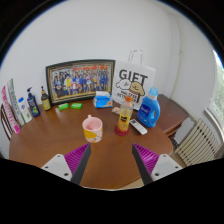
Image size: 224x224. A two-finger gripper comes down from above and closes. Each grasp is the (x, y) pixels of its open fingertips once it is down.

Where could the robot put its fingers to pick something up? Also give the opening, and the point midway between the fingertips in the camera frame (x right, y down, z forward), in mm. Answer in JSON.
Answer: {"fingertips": [[121, 100], [134, 105]], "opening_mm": 64, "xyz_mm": [69, -40, 388]}

